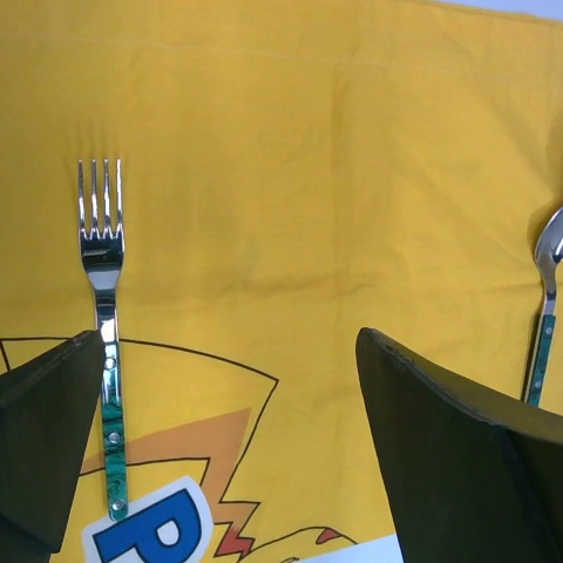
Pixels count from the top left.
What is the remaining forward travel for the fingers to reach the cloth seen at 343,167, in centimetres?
16.4 centimetres

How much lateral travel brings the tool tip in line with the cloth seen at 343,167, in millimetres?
73 millimetres right

